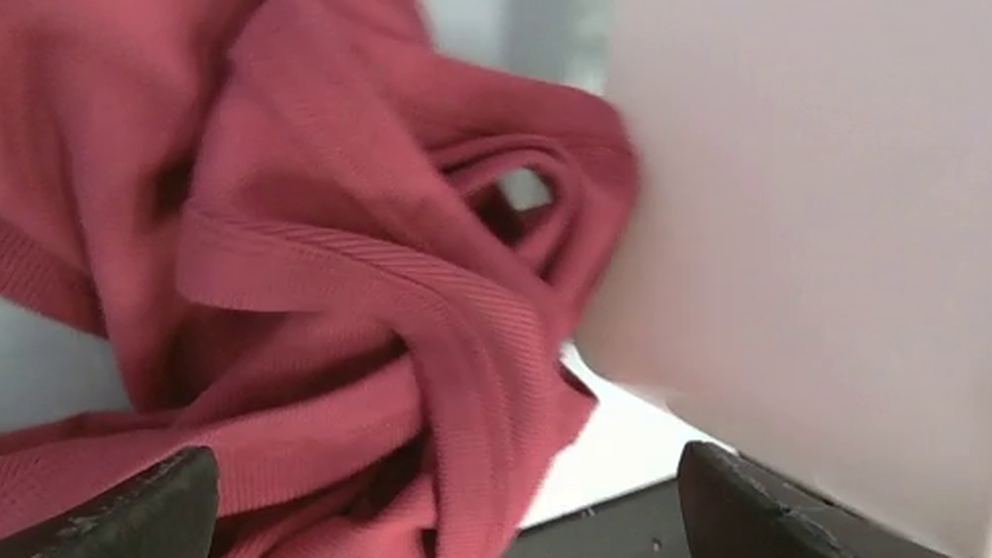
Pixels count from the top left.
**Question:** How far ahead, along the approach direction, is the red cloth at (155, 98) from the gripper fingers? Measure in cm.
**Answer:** 6.3 cm

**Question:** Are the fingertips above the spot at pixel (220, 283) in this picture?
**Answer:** no

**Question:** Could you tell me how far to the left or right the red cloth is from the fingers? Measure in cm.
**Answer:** 5.9 cm left

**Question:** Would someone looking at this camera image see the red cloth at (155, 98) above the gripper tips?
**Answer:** yes

